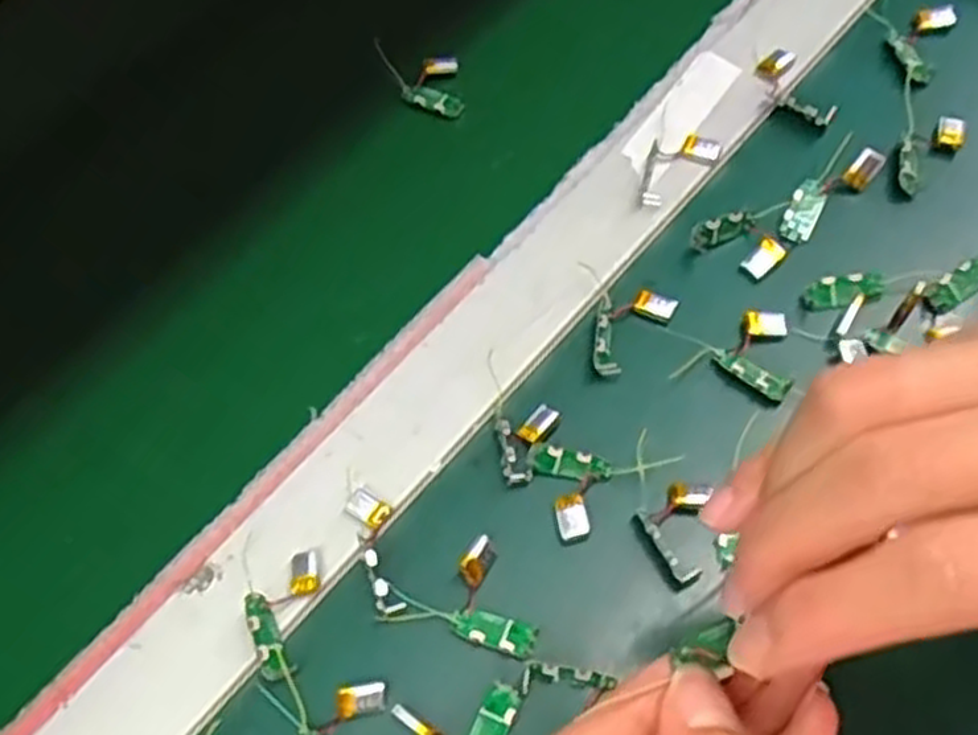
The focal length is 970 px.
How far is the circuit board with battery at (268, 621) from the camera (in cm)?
31.9
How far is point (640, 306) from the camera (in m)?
0.353
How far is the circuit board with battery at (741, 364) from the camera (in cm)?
34.9
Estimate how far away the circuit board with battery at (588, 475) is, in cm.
33.1
